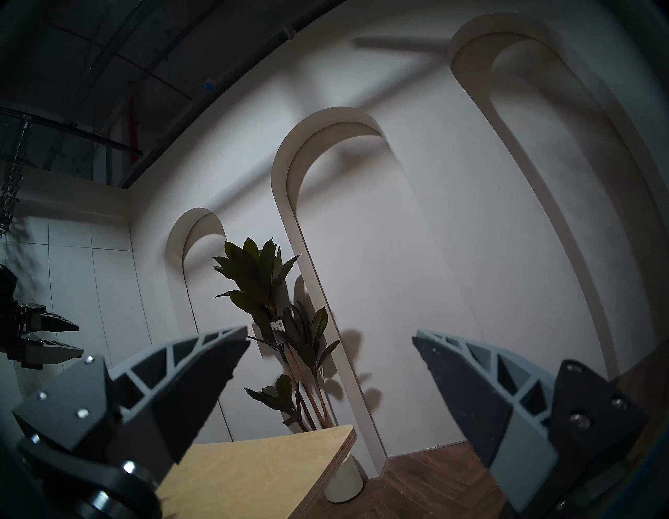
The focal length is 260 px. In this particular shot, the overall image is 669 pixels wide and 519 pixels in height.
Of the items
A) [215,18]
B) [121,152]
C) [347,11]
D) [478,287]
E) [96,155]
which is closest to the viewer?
[478,287]

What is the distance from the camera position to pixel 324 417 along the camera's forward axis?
4.603ft

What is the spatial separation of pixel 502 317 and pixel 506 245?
13.20 inches

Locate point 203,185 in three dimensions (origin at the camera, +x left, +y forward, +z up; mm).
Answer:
(1039, 1989, 604)

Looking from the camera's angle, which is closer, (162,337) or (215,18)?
(162,337)

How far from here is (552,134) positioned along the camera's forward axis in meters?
1.180

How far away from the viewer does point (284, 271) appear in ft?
4.655

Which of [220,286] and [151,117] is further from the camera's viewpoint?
[151,117]

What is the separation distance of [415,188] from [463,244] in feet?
1.247

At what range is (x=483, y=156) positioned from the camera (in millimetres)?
1173

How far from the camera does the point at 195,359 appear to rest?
77 mm

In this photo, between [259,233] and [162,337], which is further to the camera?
[162,337]

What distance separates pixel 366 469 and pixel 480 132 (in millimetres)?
1923

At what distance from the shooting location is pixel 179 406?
2.64 inches

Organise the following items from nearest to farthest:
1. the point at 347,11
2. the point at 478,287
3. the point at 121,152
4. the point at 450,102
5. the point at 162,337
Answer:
the point at 478,287 < the point at 450,102 < the point at 347,11 < the point at 162,337 < the point at 121,152

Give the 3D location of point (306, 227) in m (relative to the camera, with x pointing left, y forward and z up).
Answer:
(0.174, 1.787, 0.224)

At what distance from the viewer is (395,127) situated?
1.372 m

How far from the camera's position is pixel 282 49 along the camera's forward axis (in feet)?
5.794

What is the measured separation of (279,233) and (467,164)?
1.148 m

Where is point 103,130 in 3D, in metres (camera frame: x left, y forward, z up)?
(3.658, 3.344, 2.078)

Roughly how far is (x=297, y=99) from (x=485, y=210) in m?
1.396

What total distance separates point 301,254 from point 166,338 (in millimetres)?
1486

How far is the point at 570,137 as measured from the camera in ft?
3.720
